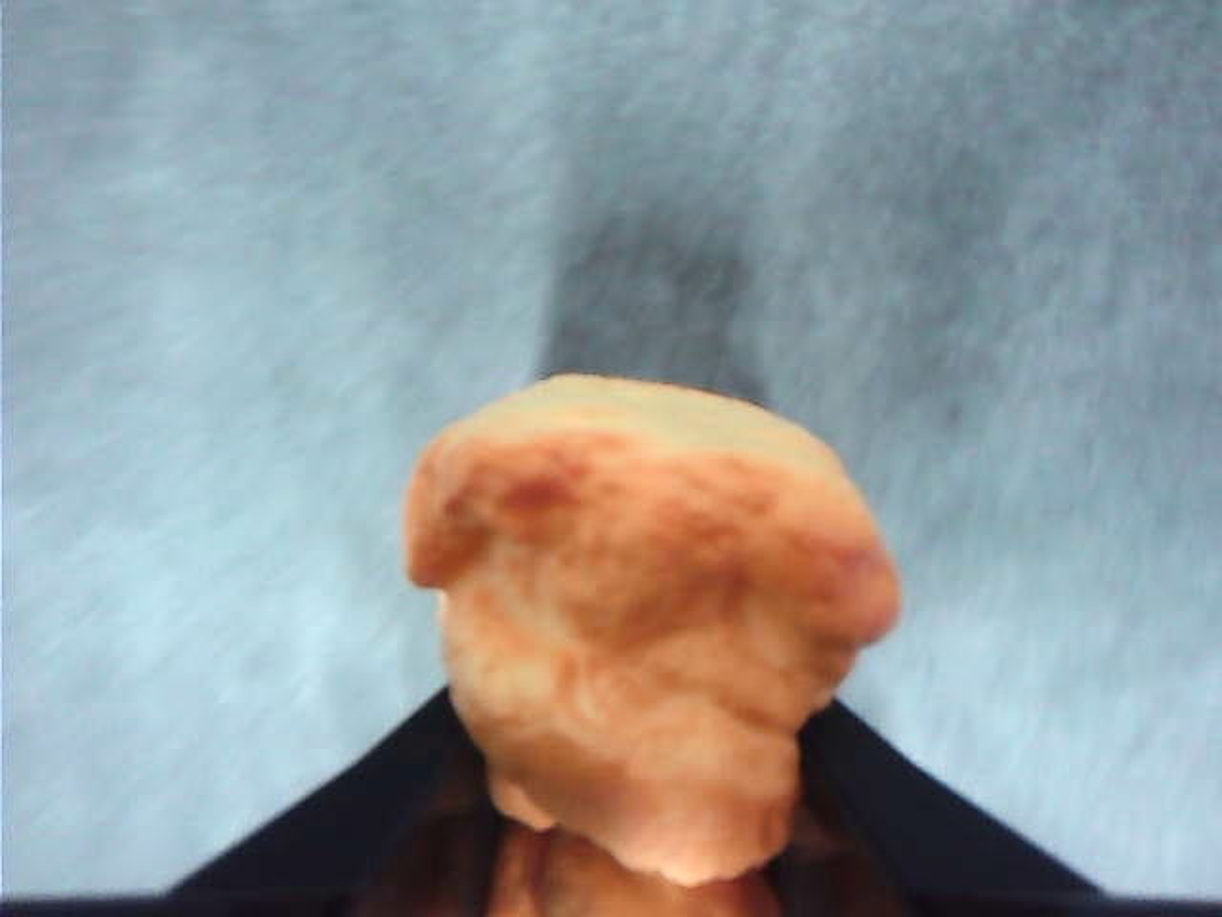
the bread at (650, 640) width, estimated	4.6 cm
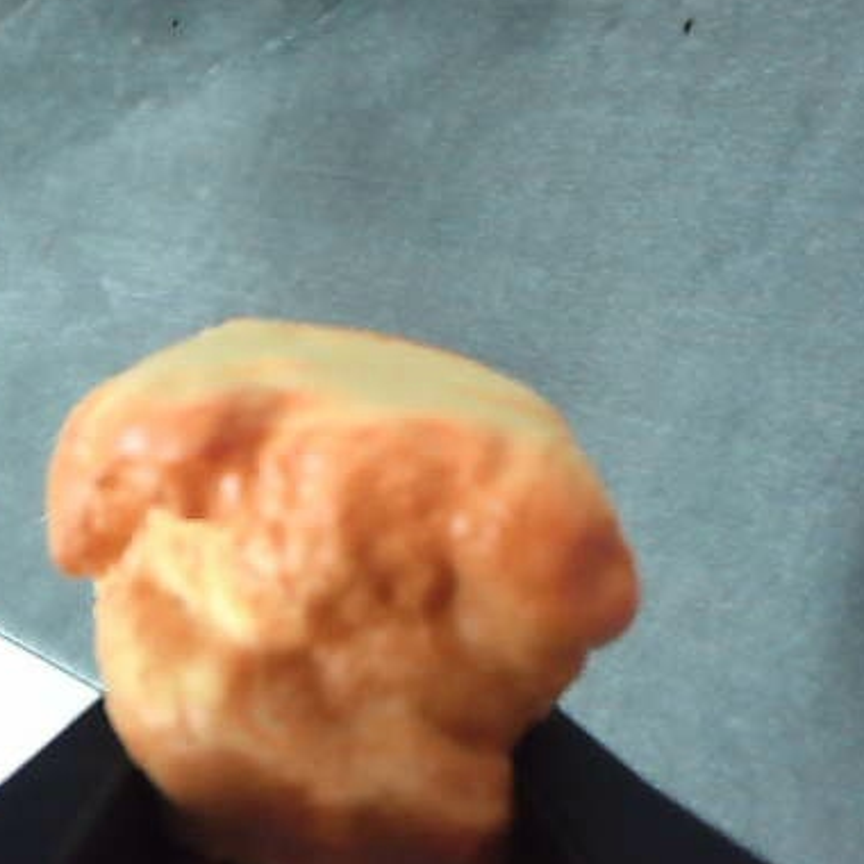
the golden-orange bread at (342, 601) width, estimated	4.7 cm
